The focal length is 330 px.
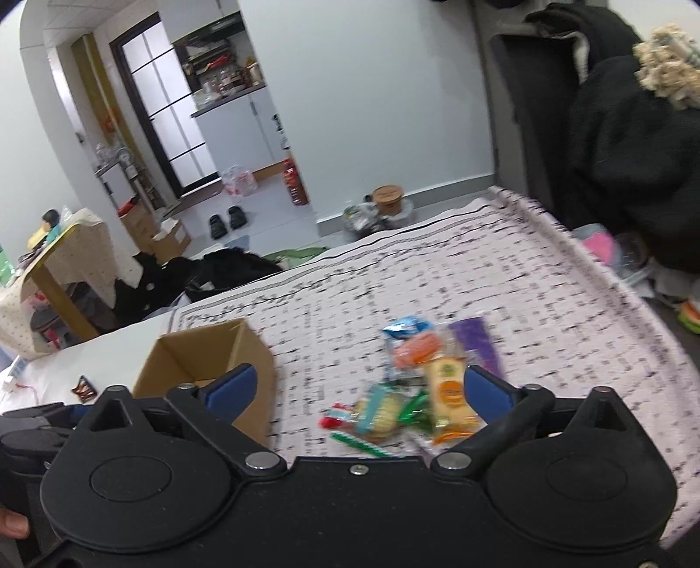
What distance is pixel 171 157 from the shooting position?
2.730 metres

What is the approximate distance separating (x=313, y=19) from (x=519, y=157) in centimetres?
104.4

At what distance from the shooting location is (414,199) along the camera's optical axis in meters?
1.531

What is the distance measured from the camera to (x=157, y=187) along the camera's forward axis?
278.1cm

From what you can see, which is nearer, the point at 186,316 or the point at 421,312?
the point at 421,312

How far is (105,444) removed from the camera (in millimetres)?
48

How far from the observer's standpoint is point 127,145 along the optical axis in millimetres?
2420

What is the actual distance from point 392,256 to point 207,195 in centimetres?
280.1

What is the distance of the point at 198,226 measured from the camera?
221.8 cm

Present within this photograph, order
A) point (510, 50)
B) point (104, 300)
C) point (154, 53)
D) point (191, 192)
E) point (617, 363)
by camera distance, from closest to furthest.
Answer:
point (617, 363), point (510, 50), point (104, 300), point (154, 53), point (191, 192)

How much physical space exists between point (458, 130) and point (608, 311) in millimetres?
1296

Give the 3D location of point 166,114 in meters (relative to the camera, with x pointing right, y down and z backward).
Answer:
(-1.868, -1.685, -2.437)

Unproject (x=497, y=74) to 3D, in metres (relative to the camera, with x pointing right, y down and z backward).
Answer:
(0.585, -0.906, -1.080)

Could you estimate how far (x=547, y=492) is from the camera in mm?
42

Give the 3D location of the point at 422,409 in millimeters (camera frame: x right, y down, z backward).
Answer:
(62, 120, -303)

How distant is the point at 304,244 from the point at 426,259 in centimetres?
116.8

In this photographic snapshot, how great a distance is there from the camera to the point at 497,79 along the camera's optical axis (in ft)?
3.608

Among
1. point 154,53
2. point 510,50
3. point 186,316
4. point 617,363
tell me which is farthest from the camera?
point 154,53

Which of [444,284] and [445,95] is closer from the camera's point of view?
[444,284]

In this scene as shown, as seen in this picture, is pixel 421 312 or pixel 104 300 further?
pixel 104 300

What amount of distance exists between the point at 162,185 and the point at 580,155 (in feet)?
11.469

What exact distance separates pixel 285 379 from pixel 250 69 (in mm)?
2602

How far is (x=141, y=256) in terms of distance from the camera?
137.1 centimetres
